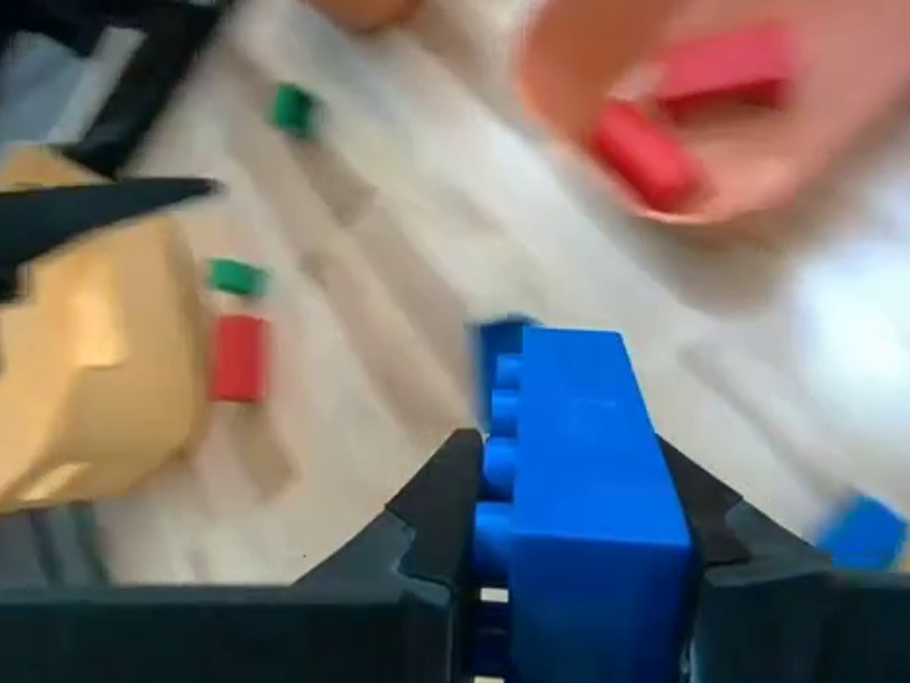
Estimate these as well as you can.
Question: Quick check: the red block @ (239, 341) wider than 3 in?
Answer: No.

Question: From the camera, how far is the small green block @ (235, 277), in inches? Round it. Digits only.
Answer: 19

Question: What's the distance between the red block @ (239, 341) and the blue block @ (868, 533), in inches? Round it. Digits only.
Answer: 16

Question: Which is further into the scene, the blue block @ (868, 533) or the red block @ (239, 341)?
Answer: red block

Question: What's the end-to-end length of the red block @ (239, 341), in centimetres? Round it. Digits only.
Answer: 6

